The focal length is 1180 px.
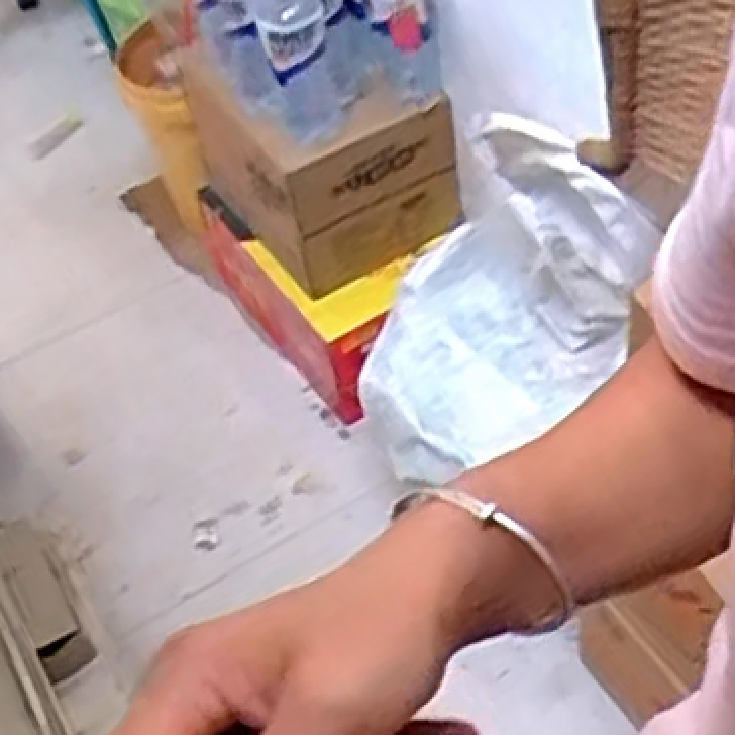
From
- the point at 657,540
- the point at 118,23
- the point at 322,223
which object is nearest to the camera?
the point at 657,540

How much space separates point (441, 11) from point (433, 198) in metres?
0.349

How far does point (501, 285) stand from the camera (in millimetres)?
1661

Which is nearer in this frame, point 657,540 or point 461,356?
point 657,540

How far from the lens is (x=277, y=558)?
1.779 meters

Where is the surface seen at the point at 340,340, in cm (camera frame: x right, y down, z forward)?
(-4.1, -4.1, 180.5)

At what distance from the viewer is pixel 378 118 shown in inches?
65.37

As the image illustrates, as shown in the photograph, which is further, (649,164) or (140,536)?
(140,536)

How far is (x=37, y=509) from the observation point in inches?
66.80

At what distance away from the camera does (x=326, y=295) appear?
1822mm

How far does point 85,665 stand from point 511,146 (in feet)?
2.804

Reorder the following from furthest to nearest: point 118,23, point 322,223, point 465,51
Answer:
point 118,23, point 322,223, point 465,51

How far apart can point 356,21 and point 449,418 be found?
0.548 m

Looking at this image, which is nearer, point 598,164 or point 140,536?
point 598,164

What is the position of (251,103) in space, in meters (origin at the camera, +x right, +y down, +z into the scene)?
(-0.156, -0.356, 1.618)

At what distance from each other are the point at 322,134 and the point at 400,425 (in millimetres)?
433

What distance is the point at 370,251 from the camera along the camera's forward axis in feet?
5.901

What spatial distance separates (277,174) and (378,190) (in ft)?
0.486

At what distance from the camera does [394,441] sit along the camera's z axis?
1507 millimetres

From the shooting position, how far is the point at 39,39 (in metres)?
2.745

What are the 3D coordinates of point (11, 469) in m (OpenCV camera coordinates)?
(-0.490, 0.141, 1.658)

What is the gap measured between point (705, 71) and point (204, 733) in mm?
881

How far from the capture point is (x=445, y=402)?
4.978 ft
